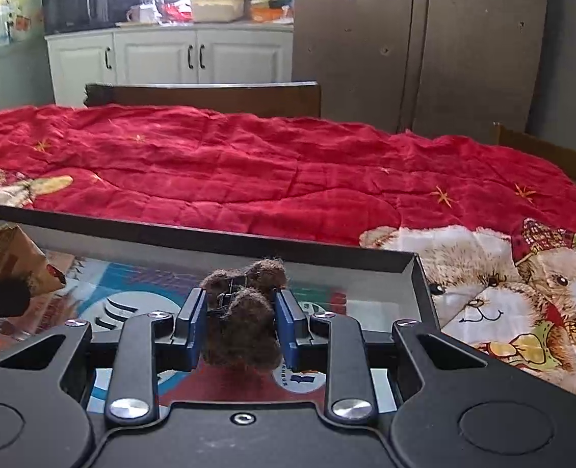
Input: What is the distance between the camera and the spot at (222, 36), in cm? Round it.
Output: Roughly 151 cm from the viewpoint.
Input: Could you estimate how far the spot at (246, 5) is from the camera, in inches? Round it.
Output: 64 in.
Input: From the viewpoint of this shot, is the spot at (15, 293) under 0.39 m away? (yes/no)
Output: yes
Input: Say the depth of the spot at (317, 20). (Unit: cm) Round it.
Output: It's 112 cm away.
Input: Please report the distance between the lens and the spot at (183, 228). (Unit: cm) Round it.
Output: It's 23 cm away.
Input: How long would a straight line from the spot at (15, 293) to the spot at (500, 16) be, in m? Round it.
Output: The distance is about 1.45 m.
